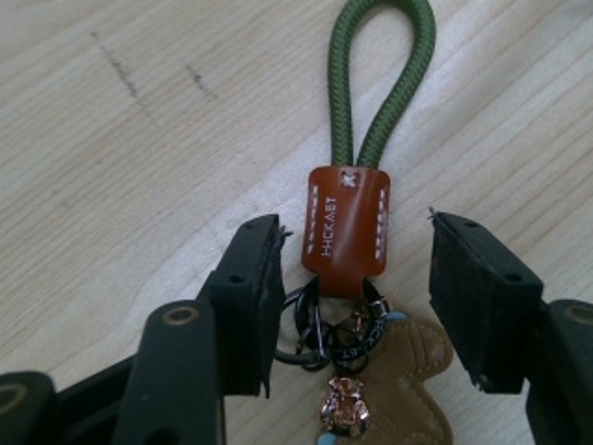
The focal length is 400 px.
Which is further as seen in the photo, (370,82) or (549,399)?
(370,82)

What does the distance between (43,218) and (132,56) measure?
64 millimetres

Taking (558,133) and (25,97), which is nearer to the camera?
(558,133)

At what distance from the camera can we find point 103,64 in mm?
144

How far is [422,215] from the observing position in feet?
0.421

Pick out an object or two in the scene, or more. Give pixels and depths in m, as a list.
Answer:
- tan bear charm (406, 371): 0.121 m
- brown leather tag (344, 224): 0.119 m

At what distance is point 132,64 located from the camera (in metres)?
0.143

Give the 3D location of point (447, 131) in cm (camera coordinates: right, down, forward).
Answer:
(4.9, -3.0, 12.9)

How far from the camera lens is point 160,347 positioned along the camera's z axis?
0.062 m

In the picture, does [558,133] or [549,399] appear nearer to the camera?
[549,399]

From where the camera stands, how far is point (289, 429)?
128mm

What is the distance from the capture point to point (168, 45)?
0.142 m

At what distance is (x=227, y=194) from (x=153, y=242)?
30mm

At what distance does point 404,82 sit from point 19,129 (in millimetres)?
134

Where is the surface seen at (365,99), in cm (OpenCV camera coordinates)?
(2.3, -4.1, 13.3)

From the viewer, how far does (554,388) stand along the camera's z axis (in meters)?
0.061

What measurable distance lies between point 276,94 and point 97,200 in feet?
0.232

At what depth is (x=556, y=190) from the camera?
0.124 meters
